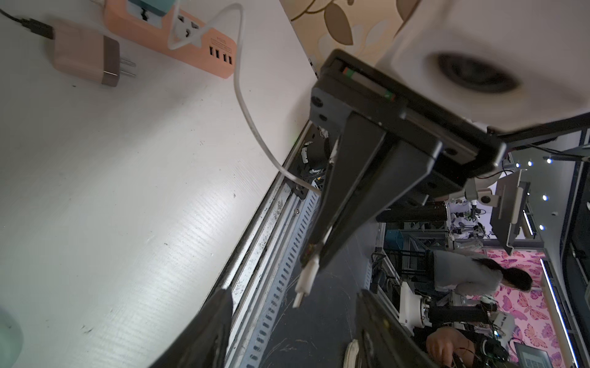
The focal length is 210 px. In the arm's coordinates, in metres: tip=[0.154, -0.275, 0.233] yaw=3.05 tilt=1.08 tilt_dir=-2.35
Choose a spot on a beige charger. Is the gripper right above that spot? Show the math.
Beige charger: at (85, 52)
Where the gripper would land: (146, 268)
Gap right in the image ≈ -0.090 m
Gap up in the image ≈ 0.191 m
Image right, in the arm's axes = (cos(yaw), sin(yaw)) = (cos(3.05), sin(3.05)) = (-0.996, 0.091)
Image up, in the arm's axes = (-sin(yaw), cos(yaw)) = (-0.091, -0.996)
Move = gap right × image right + gap up × image up = -0.090 × (-0.996, 0.091) + 0.191 × (-0.091, -0.996) = (0.072, -0.198) m
Target = tip + move = (0.154, -0.275) + (0.072, -0.198) = (0.226, -0.473) m
Length of the move = √(0.072² + (-0.198)²) = 0.211 m
Lined up (within 0.02 m)? 0.211 ≥ 0.02, so no
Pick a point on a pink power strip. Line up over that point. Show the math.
Pink power strip: at (172, 35)
Where the gripper would land: (146, 268)
Gap right in the image ≈ -0.028 m (measured parallel to the ground, though from here the point appears right of the landing spot)
Gap up in the image ≈ 0.258 m
Image right, in the arm's axes = (cos(yaw), sin(yaw)) = (cos(3.05), sin(3.05)) = (-0.996, 0.091)
Image up, in the arm's axes = (-sin(yaw), cos(yaw)) = (-0.091, -0.996)
Move = gap right × image right + gap up × image up = -0.028 × (-0.996, 0.091) + 0.258 × (-0.091, -0.996) = (0.004, -0.260) m
Target = tip + move = (0.154, -0.275) + (0.004, -0.260) = (0.158, -0.535) m
Length of the move = √(0.004² + (-0.260)²) = 0.260 m
Lined up already (within 0.02 m)? 0.260 ≥ 0.02, so no
